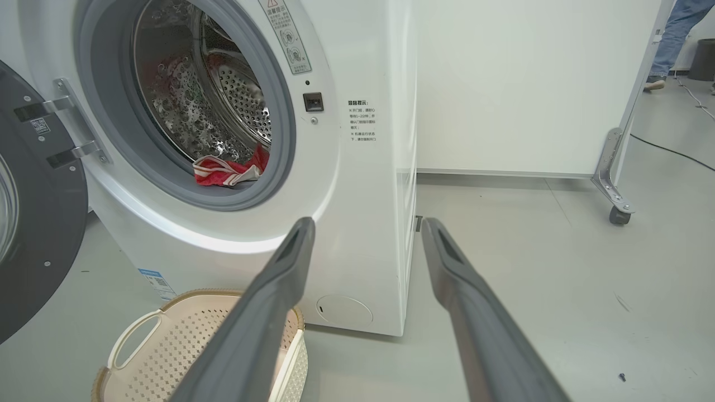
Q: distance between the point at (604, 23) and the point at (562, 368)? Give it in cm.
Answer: roughly 79.6 centimeters
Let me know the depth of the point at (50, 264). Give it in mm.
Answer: roughly 387 millimeters
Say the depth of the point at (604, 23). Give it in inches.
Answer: roughly 25.1 inches
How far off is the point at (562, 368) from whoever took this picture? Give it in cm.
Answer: roughly 48.3 centimeters
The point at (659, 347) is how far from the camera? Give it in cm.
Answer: roughly 48.9 centimeters
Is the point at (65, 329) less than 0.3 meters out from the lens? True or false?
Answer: false
